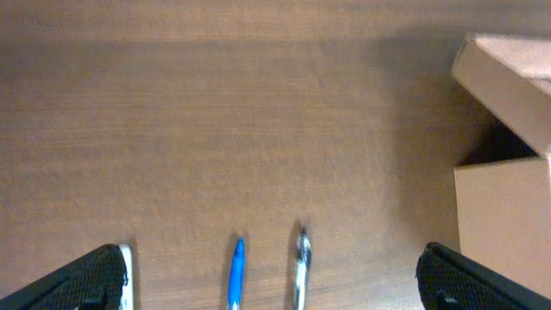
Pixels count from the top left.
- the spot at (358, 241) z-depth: 0.30 metres
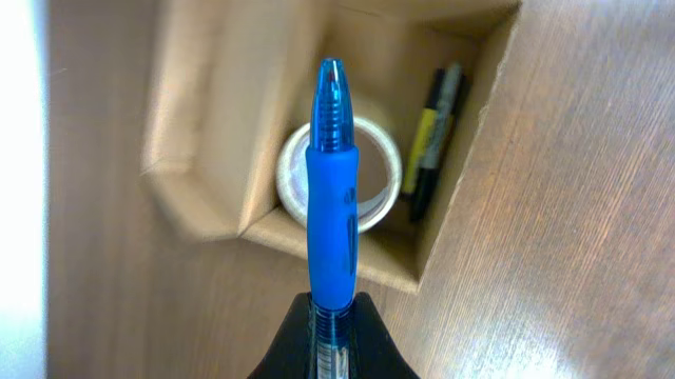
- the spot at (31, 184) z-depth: 0.40 metres
